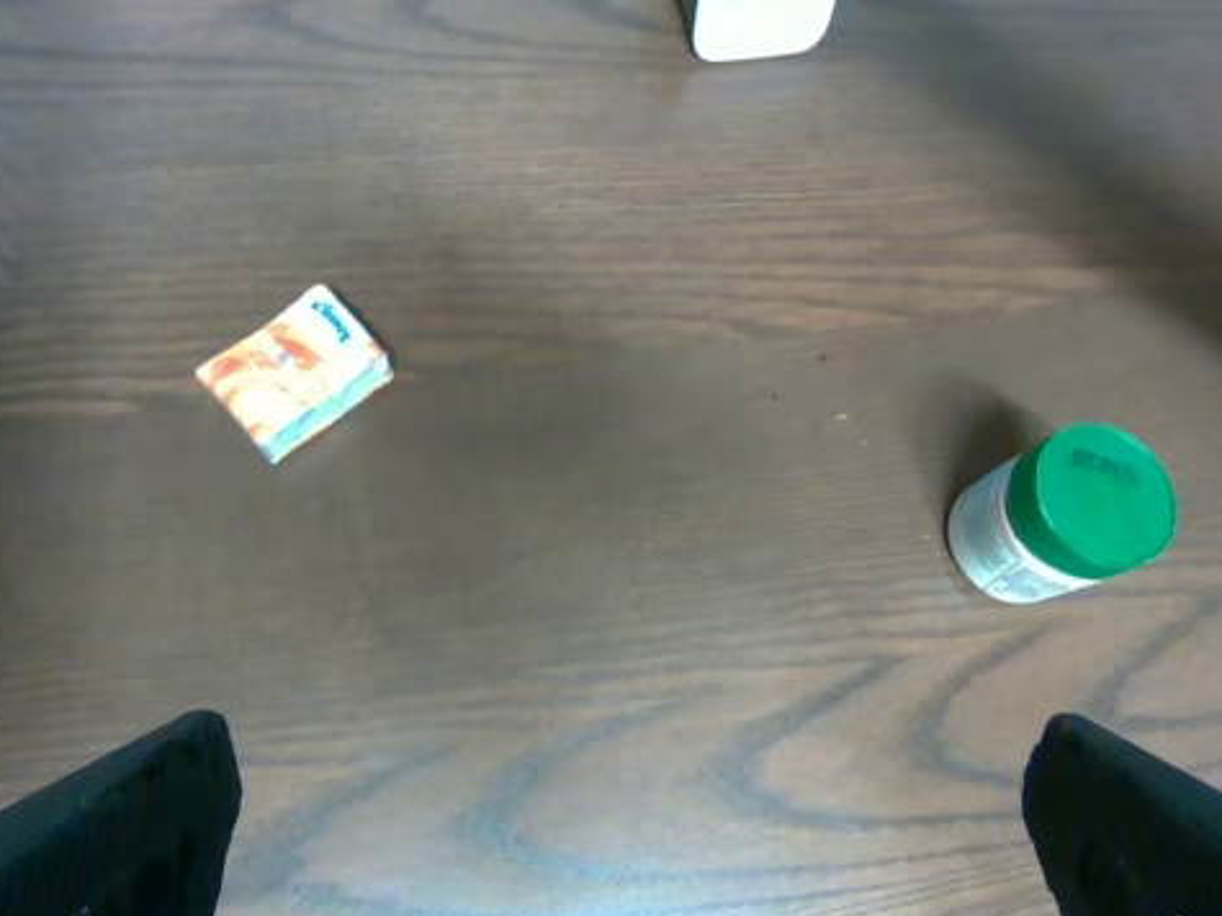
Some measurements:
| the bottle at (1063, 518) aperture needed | 2.4 inches |
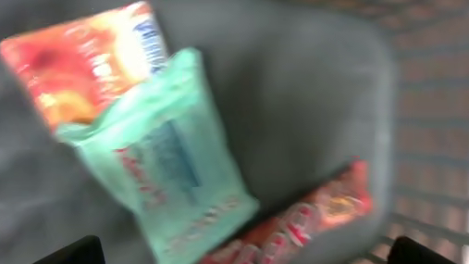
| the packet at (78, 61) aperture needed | 1.9 inches |
